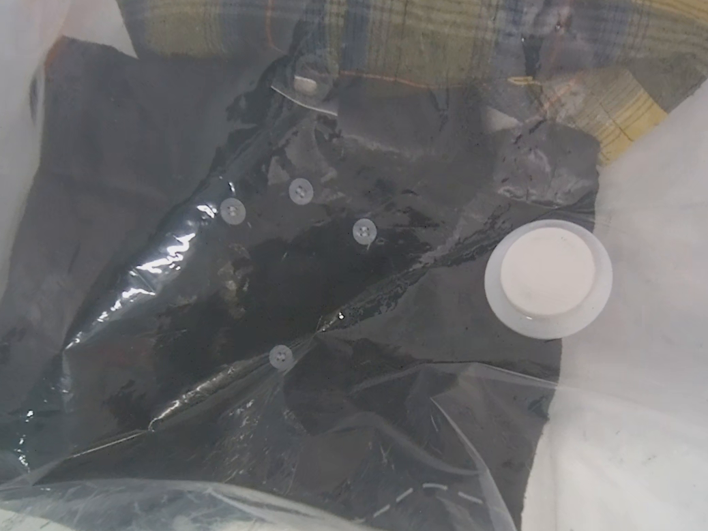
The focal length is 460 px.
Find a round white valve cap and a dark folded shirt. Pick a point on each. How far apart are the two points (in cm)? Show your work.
Round white valve cap: pixel (549, 279), depth ≈ 20.1 cm
Dark folded shirt: pixel (290, 282), depth ≈ 21.1 cm
Offset across the image ≈ 11.4 cm
Depth offset = 21.1 − 20.1 = 1.0 cm
Straight-line distance = √(offset across the image² + depth offset²) = √(11.4² + 1.0²) = 11.4 cm
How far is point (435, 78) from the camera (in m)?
0.199
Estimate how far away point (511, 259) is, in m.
0.199
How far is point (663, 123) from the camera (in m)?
0.229
